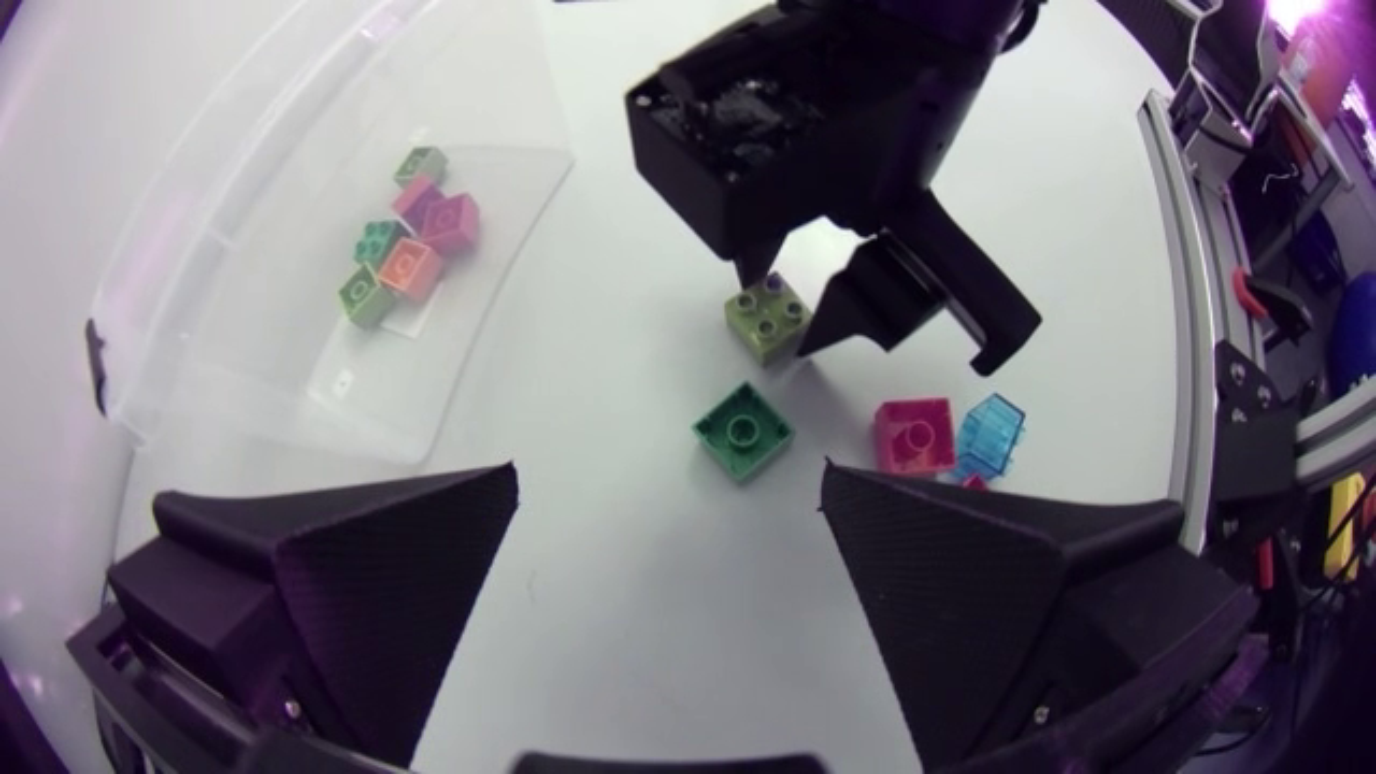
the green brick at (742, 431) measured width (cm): 3
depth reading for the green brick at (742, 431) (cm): 21
